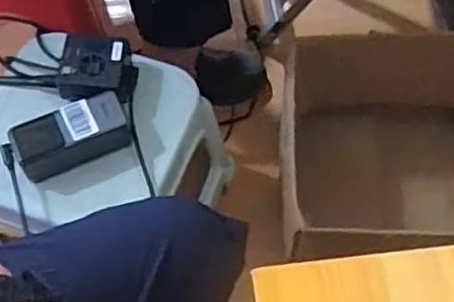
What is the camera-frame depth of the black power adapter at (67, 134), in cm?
77.6
